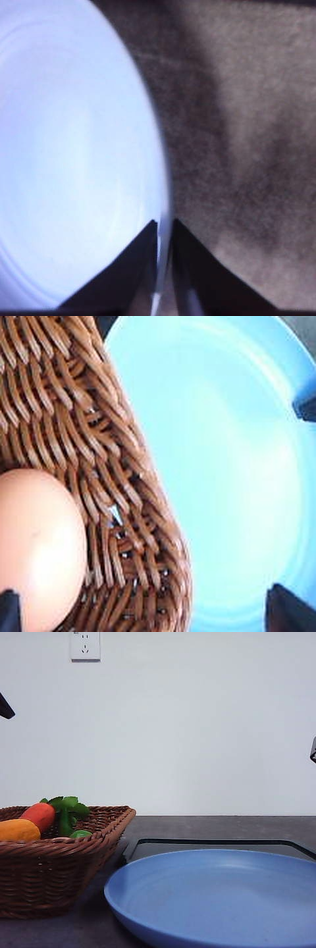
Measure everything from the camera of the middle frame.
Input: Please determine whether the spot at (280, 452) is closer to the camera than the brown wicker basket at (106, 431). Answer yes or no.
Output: No
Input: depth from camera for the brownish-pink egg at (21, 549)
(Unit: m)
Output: 0.219m
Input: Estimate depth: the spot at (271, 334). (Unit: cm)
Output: 39.8cm
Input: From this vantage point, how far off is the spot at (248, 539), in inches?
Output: 14.7in
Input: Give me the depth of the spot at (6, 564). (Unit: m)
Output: 0.217m
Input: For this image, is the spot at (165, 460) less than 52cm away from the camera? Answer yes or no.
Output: Yes
